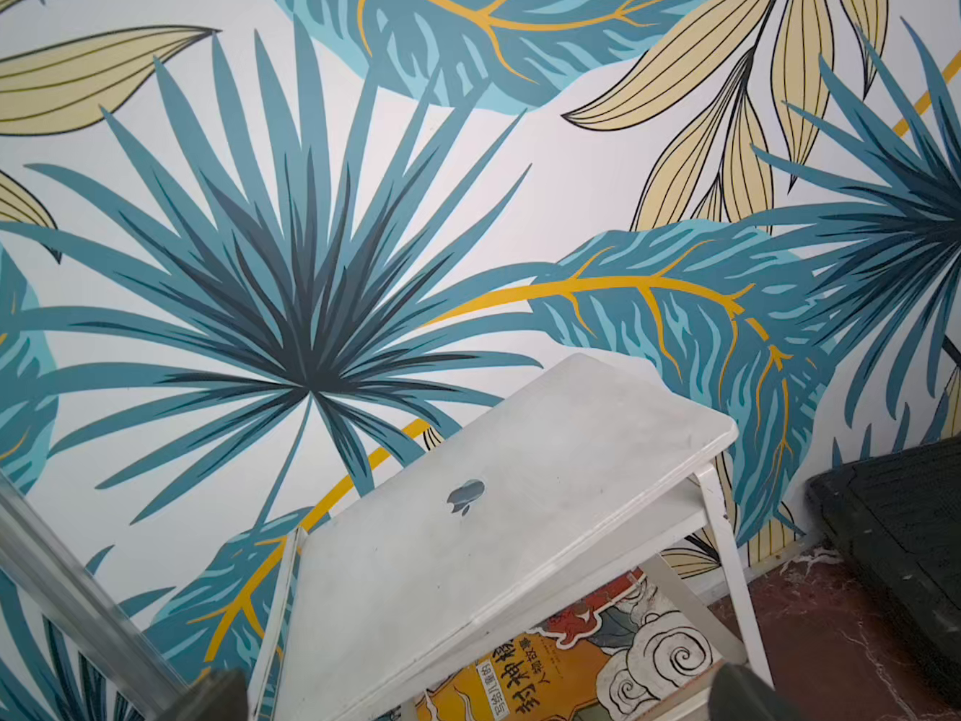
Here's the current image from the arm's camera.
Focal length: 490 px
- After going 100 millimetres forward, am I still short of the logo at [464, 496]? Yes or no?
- Yes
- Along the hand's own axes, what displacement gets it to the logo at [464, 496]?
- Left: 8 millimetres; down: 124 millimetres; forward: 228 millimetres
